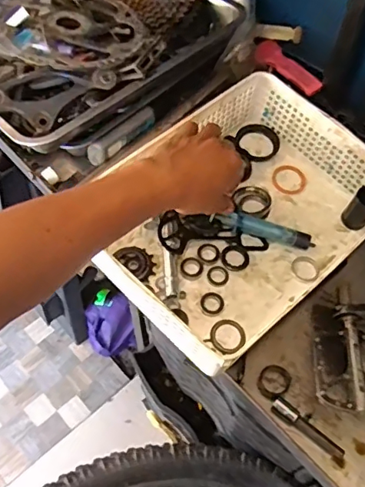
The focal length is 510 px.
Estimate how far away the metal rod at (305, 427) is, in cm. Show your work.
Edges: (272, 401), (342, 459)
Real size ≈ 9.5 cm
Apparent size = √((342 − 272)² + (459 − 401)²) = 91 px
Distance from the camera = focal length × real size / apparent size = 510 × 9.5 / 91 = 53.2 cm
